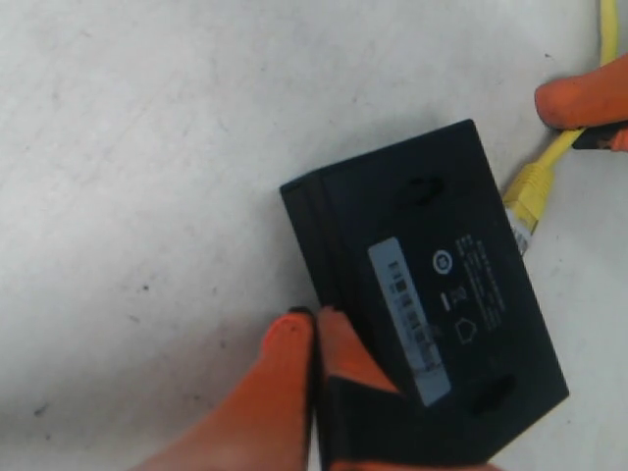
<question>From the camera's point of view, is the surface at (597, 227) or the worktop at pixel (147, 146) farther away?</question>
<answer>The surface at (597, 227)</answer>
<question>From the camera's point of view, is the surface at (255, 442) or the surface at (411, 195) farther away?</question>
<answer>The surface at (411, 195)</answer>
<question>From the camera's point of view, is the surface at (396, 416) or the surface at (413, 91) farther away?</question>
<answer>The surface at (413, 91)</answer>
